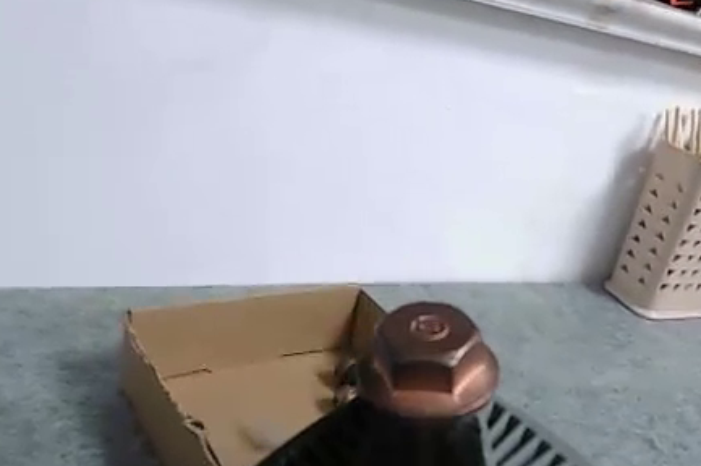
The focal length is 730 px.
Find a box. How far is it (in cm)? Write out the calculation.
Position in the image: (227, 376)
Edges: (144, 426), (323, 288)
Size in pixels = sqrt((323 - 144)**2 + (426 - 288)**2) = 226 px
Physical size ~ 13.7 cm
Distance = focal length * physical size / size in pixels = 730 * 13.7 / 226 = 44.3 cm
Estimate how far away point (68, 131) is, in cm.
44.3
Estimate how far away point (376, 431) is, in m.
0.115
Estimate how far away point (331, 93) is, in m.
0.512
